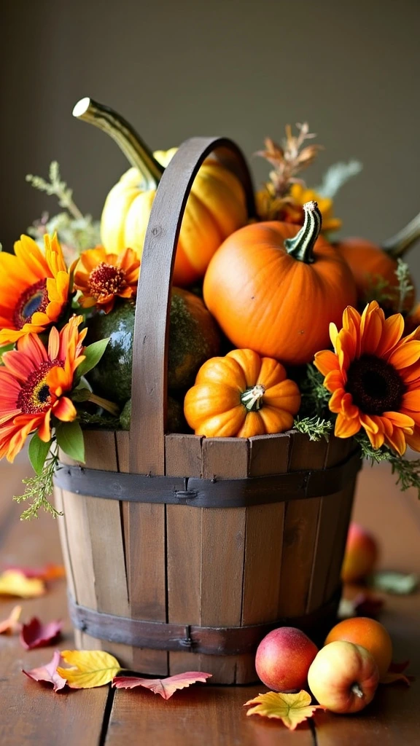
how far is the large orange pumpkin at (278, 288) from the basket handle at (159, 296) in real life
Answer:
12.4 centimetres
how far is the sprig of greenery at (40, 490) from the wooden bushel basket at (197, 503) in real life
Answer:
13.6 centimetres
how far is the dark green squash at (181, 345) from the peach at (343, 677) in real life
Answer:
32.3 centimetres
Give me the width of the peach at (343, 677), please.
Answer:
6.0 centimetres
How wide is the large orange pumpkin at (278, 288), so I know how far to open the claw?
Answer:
13.7 centimetres
